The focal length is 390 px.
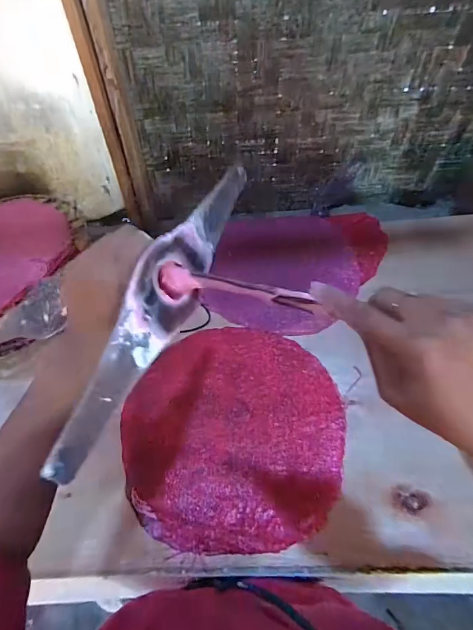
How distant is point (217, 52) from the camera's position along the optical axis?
2.511 feet

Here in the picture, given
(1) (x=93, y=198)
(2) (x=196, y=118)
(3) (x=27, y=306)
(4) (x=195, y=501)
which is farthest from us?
(1) (x=93, y=198)

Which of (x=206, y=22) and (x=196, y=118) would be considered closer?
(x=206, y=22)

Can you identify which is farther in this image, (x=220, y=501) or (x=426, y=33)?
(x=426, y=33)

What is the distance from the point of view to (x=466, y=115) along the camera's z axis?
35.70 inches

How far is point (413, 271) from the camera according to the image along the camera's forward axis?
2.556 ft

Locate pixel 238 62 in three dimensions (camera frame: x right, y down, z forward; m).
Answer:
(0.003, -0.536, 0.785)

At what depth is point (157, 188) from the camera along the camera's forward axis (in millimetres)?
997

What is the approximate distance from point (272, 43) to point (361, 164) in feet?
1.25

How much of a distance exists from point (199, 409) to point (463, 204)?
0.90m

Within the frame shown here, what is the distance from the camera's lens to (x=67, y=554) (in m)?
0.52

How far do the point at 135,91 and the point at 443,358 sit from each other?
0.86 m

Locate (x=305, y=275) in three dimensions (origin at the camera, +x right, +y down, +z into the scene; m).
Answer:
(0.144, -0.086, 0.834)

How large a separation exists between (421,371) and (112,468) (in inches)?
19.13

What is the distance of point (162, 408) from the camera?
2.096 ft

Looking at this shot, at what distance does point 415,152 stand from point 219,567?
3.217 ft

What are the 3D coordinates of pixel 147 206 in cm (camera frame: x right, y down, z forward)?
(-23.6, -28.8, 98.6)

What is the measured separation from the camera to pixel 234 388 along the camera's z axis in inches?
25.87

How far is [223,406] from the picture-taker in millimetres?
637

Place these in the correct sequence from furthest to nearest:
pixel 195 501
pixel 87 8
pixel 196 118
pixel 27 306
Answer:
1. pixel 196 118
2. pixel 87 8
3. pixel 195 501
4. pixel 27 306

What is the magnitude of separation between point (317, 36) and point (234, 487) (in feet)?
2.74

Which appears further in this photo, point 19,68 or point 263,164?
point 263,164

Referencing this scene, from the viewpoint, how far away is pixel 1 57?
72.0 centimetres
